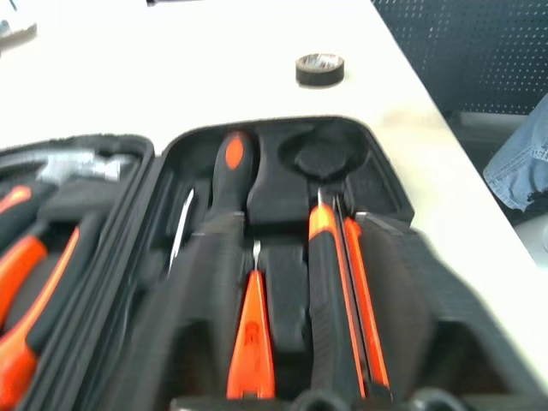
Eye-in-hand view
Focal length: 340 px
camera depth of the spot at (306, 71) ... 33.3 cm.
the spot at (495, 253) observed depth ... 17.4 cm.
the spot at (60, 354) distance from the spot at (336, 48) ... 39.8 cm.
which nearer the spot at (60, 354) vs the spot at (189, 188) ... The spot at (60, 354).
depth of the spot at (245, 191) ... 19.6 cm.
